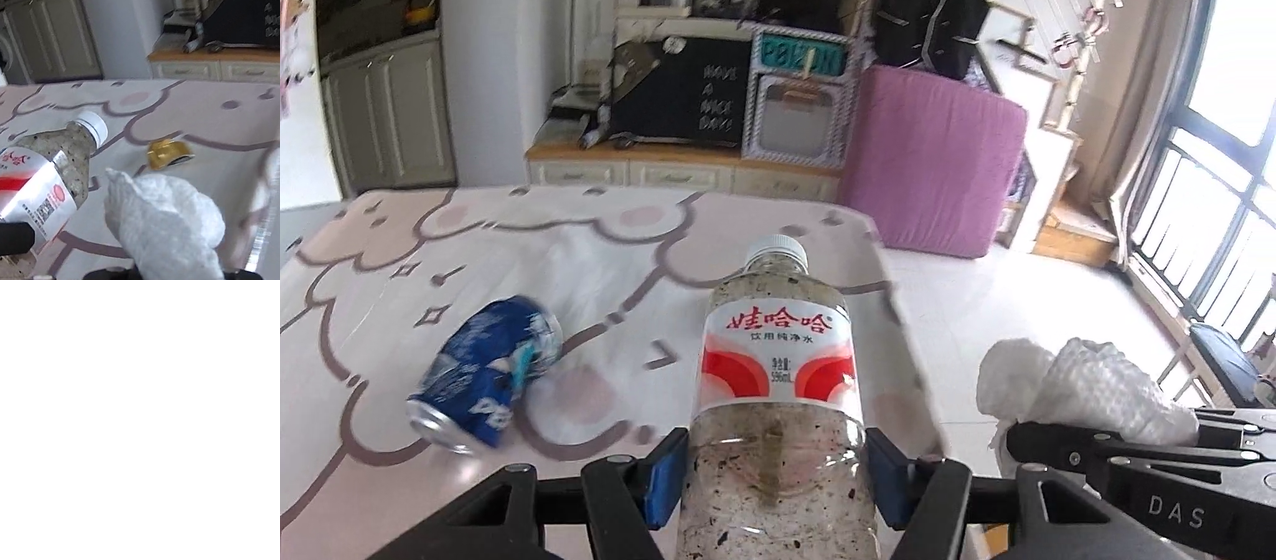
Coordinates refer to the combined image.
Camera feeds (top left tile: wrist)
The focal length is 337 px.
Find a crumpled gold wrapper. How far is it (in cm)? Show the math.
Pixel: (171, 153)
Edges: (147, 158), (187, 144)
Apparent size = sqrt((187 - 147)**2 + (158 - 144)**2) = 42 px
True size ~ 4.8 cm
Distance from the camera = focal length * true size / apparent size = 337 * 4.8 / 42 = 38.5 cm
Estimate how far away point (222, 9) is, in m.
1.894
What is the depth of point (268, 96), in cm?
46.0
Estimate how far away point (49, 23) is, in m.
2.377
